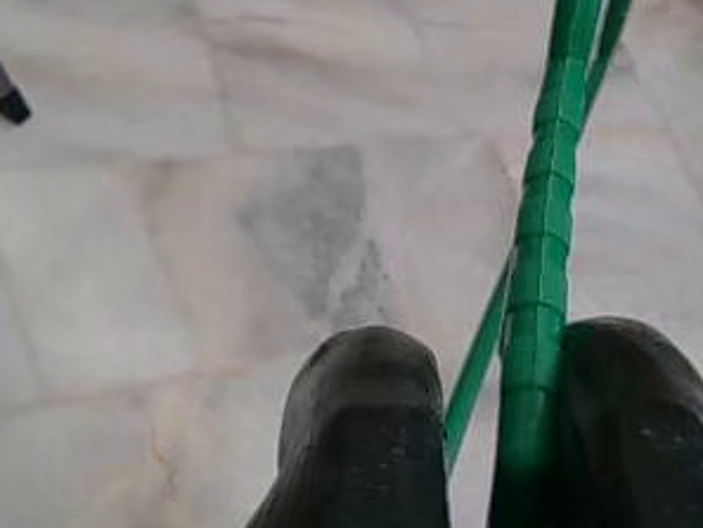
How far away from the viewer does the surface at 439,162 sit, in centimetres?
115.2
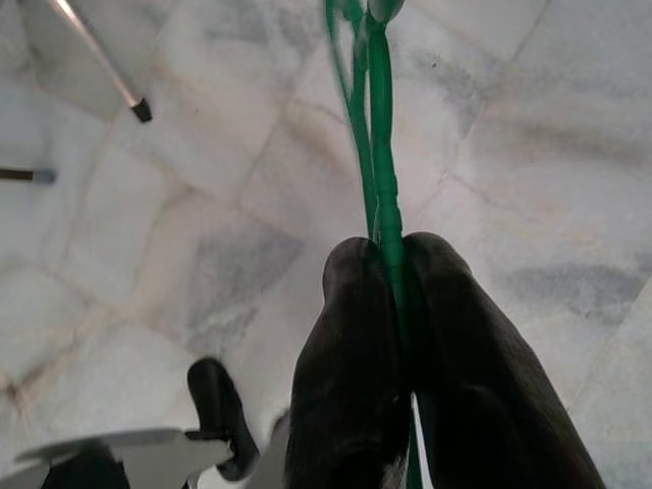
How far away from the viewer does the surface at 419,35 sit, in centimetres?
65.5
